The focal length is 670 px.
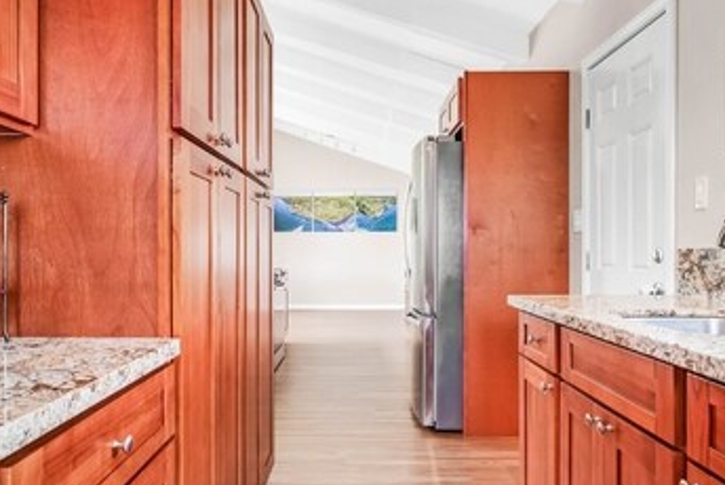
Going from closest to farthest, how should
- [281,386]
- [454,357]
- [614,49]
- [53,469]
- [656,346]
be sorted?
[53,469], [656,346], [614,49], [454,357], [281,386]

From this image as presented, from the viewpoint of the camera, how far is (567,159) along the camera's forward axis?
366 cm

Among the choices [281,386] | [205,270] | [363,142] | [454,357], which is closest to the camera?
[205,270]

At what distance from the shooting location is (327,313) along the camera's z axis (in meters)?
10.7

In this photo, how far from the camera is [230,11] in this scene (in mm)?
1948

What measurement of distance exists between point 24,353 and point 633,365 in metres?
1.16

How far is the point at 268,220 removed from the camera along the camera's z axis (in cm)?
270

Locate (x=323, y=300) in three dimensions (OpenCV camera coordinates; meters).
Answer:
(-0.67, 0.99, 11.36)

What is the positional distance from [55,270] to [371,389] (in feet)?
12.2

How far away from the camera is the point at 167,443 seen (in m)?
1.30

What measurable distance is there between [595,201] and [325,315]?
24.2ft

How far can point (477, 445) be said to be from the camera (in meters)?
3.47

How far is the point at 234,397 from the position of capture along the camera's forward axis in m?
1.91

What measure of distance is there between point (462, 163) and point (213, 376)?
2.52 m

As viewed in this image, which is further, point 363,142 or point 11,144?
point 363,142

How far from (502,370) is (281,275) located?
3129 millimetres

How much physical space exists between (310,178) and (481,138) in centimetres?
804

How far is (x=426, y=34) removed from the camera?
16.0ft

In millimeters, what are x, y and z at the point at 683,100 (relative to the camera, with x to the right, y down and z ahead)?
(1156, -511, 2480)

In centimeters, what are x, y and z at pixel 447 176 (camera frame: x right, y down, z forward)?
(48, -38, 387)

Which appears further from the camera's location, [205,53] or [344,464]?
[344,464]

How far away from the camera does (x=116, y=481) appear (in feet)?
3.37

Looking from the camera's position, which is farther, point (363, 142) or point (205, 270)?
point (363, 142)
